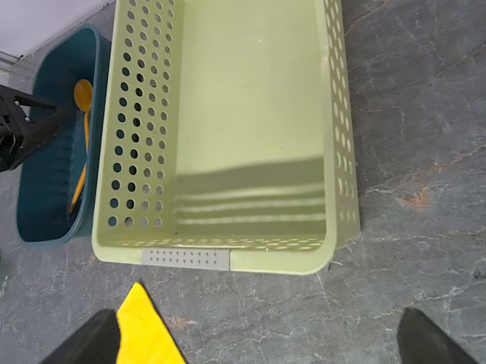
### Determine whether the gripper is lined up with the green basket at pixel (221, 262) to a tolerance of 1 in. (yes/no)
No.

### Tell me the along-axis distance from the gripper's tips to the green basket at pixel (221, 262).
Around 3.0 in.

